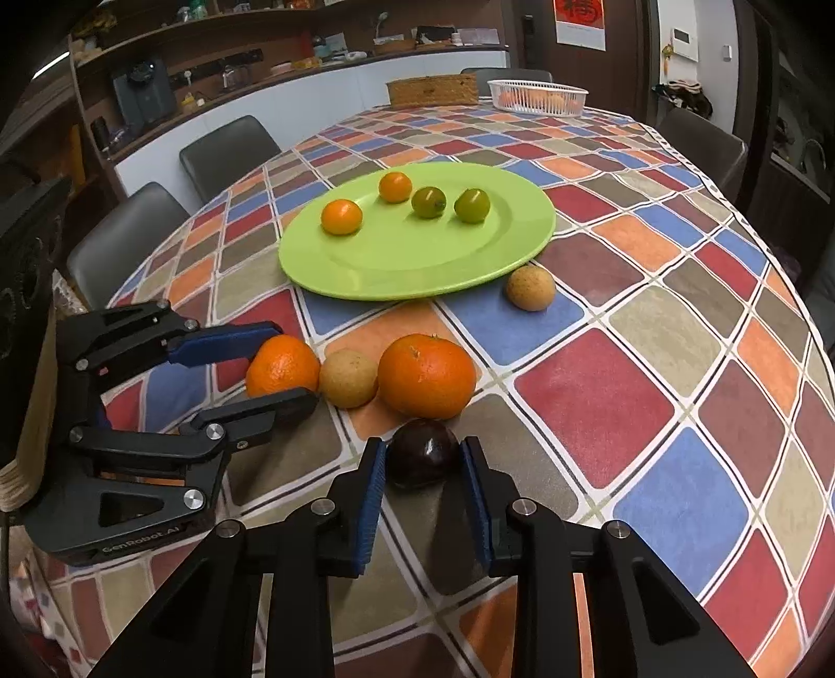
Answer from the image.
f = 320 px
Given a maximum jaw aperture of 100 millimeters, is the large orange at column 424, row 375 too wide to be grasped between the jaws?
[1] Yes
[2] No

2

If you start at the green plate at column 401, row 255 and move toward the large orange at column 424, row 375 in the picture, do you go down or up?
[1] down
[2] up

1

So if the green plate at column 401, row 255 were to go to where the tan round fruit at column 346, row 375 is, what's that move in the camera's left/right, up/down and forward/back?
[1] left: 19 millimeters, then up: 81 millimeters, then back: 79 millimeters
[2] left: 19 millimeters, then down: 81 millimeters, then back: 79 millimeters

2

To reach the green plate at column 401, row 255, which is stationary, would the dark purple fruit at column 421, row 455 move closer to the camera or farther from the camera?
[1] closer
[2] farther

2

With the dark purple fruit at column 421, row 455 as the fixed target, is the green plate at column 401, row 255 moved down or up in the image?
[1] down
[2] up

1

